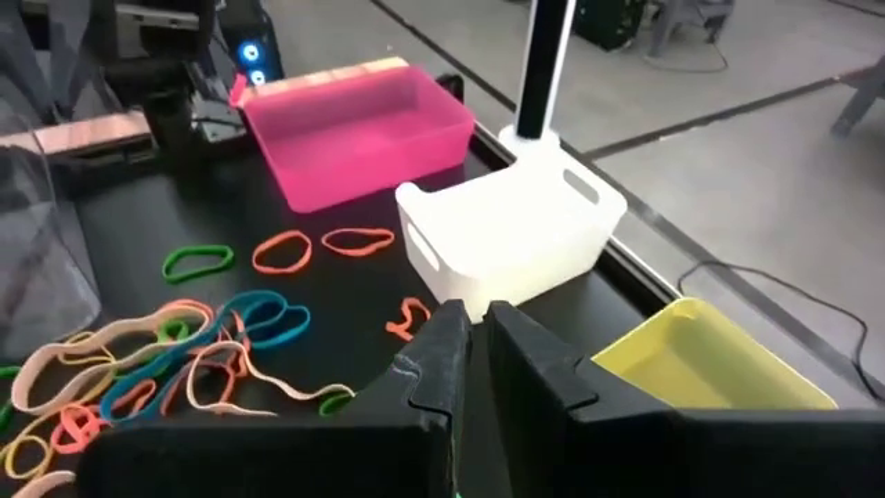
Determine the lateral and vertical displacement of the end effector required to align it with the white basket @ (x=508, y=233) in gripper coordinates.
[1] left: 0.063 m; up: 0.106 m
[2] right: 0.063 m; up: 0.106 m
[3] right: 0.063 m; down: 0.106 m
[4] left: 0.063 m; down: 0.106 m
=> 3
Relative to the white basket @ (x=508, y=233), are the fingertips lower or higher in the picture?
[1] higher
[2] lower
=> 2
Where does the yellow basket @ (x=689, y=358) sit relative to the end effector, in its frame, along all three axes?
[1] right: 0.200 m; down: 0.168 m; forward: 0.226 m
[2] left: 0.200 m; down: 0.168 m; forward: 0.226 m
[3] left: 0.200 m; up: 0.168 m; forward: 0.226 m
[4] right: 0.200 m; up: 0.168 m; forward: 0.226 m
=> 1
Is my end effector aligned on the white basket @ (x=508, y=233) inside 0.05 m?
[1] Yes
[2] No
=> 2
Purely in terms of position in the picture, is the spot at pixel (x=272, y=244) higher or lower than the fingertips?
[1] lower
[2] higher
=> 2
